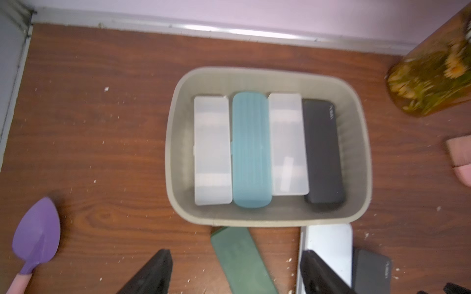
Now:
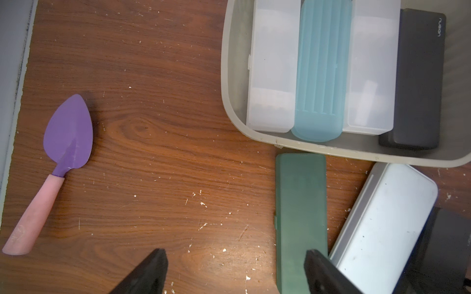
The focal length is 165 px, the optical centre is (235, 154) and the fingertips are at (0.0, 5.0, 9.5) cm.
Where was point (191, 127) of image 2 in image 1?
[150, 208]
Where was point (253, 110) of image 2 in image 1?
[198, 190]
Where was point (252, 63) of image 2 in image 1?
[195, 152]
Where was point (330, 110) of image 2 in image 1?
[260, 181]
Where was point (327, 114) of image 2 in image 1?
[259, 185]
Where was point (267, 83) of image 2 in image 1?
[208, 167]
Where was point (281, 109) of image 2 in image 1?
[221, 186]
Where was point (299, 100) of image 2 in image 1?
[236, 176]
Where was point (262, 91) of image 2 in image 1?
[204, 175]
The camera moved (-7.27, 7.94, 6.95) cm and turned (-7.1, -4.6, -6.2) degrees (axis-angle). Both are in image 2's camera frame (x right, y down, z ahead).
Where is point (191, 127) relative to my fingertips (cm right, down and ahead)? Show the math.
Same point in image 1: (150, 208)
Lens distortion: small, but non-square pixels can throw off triangulation
Depth by eye ≈ 26.2 cm
Right of the camera = (x - centre x) · depth / focal length = (191 - 235) · 26.2 / 165 = -7.0 cm
Down from the camera = (y - centre y) · depth / focal length = (127 - 154) · 26.2 / 165 = -4.3 cm
From the fingertips = (right, down, depth) - fingertips = (-7.0, -4.3, 26.2) - (0.0, 5.0, 9.5) = (-7.0, -9.3, 16.7) cm
Would the fingertips close on that exact spot? no
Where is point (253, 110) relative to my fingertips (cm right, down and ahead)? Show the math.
Same point in image 1: (198, 190)
Lens distortion: small, but non-square pixels can throw off triangulation
Depth by eye ≈ 23.9 cm
Right of the camera ≈ 2.6 cm
Down from the camera ≈ -6.0 cm
From the fingertips = (right, down, depth) - fingertips = (2.6, -6.0, 23.9) - (0.0, 5.0, 9.5) = (2.6, -11.0, 14.4) cm
Would the fingertips close on that exact spot? no
